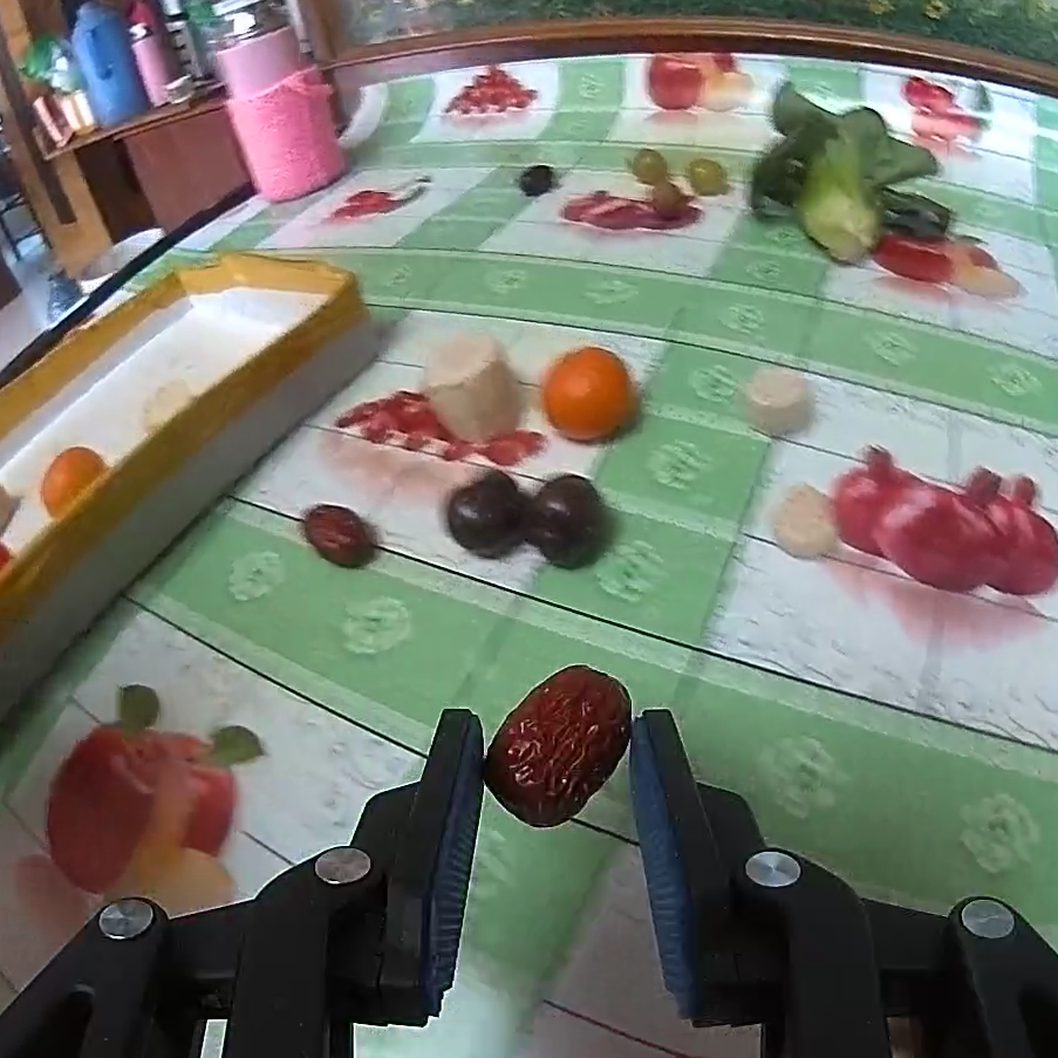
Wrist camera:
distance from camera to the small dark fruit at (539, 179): 43.1 cm
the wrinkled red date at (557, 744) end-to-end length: 3.0 cm
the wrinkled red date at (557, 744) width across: 2.0 cm
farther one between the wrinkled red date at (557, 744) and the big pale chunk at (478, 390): the big pale chunk
